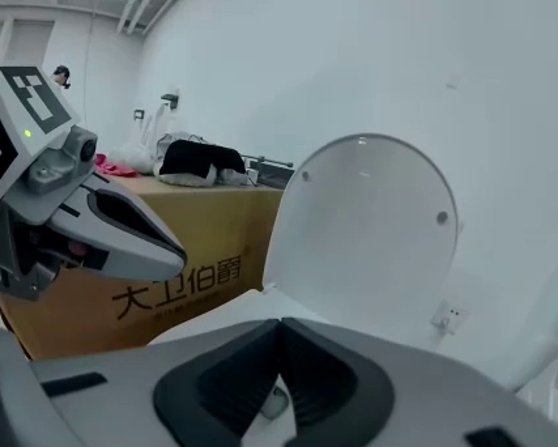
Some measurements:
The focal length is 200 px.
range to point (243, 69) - 87cm
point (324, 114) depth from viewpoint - 64cm
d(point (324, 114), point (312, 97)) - 9cm
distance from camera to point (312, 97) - 66cm
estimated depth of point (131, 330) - 37cm
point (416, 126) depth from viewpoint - 47cm
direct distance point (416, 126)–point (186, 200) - 64cm
